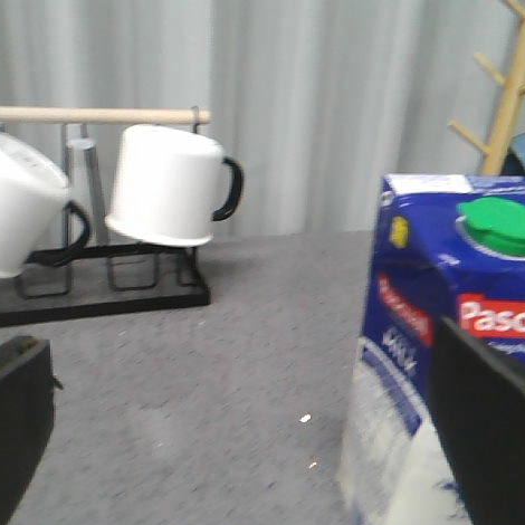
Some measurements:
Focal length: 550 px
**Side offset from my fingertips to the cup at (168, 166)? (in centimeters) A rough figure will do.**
Left: 5 cm

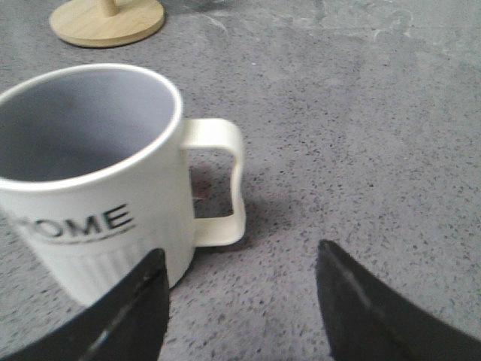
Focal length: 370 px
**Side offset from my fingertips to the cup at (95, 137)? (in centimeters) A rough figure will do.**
Left: 7 cm

